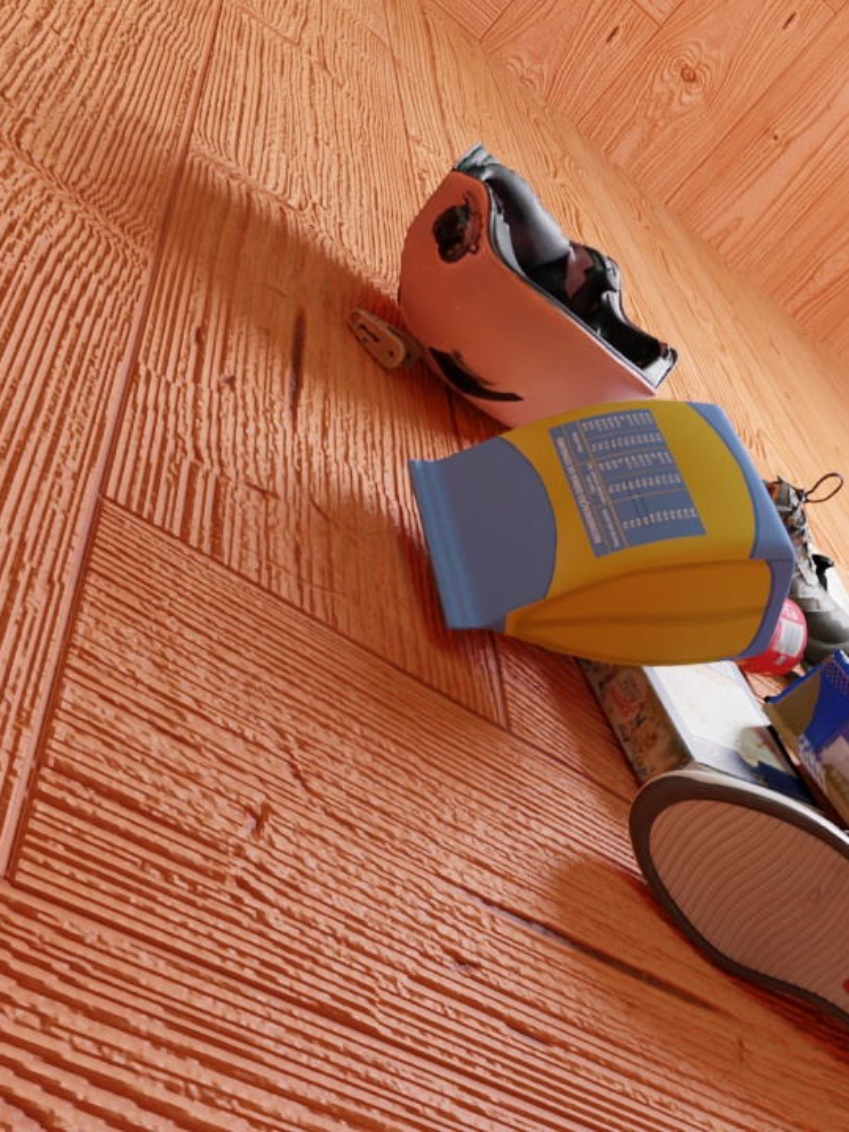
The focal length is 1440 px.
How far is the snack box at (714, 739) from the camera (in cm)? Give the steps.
Endpoints: (580, 663), (815, 806)
Actual span ≈ 17.9 cm
Span in pixels = √((815 − 580)² + (806 − 663)²) = 275 px
Distance from the camera = focal length × actual span / span in pixels = 1440 × 17.9 / 275 = 93.7 cm
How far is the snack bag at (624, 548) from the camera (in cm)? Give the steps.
Endpoints: (422, 531), (786, 531)
Actual span ≈ 22.2 cm
Span in pixels = 786 − 422 = 364 px
Distance from the camera = focal length × actual span / span in pixels = 1440 × 22.2 / 364 = 87.8 cm
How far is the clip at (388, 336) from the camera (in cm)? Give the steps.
Endpoints: (354, 310), (409, 365)
Actual span ≈ 5.9 cm
Span in pixels = √((409 − 354)² + (365 − 310)²) = 78 px
Distance from the camera = focal length × actual span / span in pixels = 1440 × 5.9 / 78 = 108.9 cm
